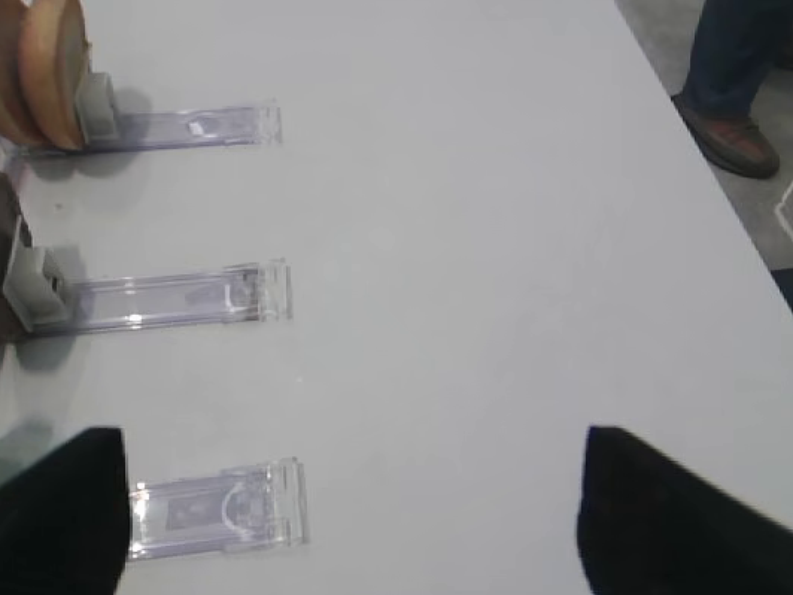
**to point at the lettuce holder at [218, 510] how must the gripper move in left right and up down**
Correction is 57 millimeters to the left and 121 millimeters down.

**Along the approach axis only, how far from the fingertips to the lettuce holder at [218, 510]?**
It's 155 millimeters.

